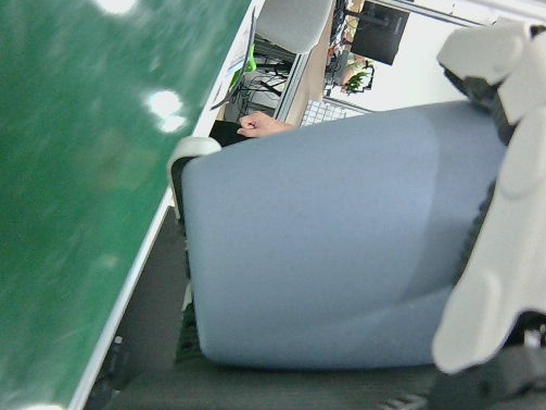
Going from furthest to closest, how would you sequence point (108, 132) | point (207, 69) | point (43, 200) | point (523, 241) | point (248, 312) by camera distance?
point (207, 69), point (108, 132), point (43, 200), point (248, 312), point (523, 241)

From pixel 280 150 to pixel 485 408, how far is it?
6.0cm

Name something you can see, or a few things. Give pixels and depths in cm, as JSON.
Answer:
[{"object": "cup", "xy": [351, 247], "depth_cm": 9.2}]

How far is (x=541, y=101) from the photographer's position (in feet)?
0.267

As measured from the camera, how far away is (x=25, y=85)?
0.157 m

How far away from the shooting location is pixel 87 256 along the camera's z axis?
23.4 centimetres

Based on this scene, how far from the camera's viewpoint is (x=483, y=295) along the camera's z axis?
0.074 m

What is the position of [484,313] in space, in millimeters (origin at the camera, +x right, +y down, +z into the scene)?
(31, 16, 73)

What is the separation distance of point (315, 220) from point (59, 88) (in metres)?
0.121

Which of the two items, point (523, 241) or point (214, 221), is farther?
point (214, 221)

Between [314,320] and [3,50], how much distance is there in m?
0.116

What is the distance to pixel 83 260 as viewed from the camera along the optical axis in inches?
9.13

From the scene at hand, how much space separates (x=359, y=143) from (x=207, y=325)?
46 millimetres

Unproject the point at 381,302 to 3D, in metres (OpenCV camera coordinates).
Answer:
(0.020, 0.018, 0.094)

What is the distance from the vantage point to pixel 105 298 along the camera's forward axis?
270 mm

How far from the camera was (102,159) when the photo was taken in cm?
22.0

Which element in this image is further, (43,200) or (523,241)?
(43,200)

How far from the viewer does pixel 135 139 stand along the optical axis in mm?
244
